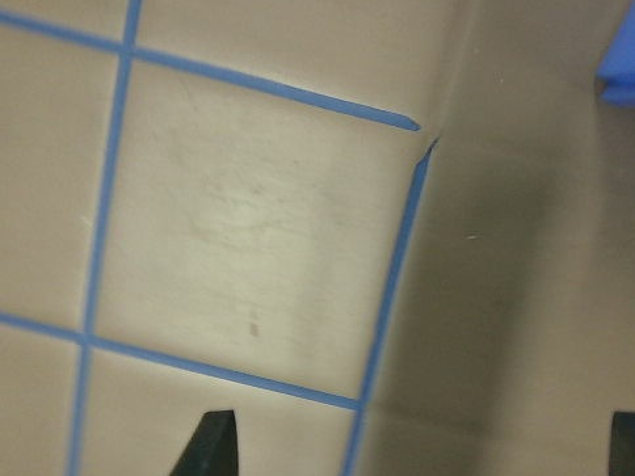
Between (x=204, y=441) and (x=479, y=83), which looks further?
(x=479, y=83)

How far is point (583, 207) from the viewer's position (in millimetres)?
452

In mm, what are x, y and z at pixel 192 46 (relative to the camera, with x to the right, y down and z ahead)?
(-94, -145, 465)

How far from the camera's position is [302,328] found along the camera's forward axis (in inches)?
19.73

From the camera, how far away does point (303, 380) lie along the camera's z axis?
511 mm

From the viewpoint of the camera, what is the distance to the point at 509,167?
17.82 inches

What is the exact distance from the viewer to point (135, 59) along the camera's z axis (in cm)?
47.3

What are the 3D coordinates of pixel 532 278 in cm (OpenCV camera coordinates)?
(16.9, 3.2, 46.8)

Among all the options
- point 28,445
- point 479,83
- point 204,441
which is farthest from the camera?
point 28,445

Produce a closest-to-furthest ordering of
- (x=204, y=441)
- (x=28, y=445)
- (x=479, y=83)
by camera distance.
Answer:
1. (x=204, y=441)
2. (x=479, y=83)
3. (x=28, y=445)

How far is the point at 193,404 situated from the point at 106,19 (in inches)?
12.51

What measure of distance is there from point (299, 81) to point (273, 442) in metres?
0.30

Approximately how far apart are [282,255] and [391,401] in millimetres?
153

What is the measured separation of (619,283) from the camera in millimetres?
460

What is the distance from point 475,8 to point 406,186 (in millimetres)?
140

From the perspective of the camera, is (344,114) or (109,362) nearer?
(344,114)

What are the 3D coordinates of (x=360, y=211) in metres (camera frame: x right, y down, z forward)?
(0.034, -0.021, 0.475)

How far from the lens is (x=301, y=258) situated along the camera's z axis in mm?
489

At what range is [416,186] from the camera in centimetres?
46.5

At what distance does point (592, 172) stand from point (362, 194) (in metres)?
0.17

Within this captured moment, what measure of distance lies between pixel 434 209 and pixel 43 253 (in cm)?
32.1

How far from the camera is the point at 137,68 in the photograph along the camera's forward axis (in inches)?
18.67

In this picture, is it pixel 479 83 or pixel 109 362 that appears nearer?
pixel 479 83
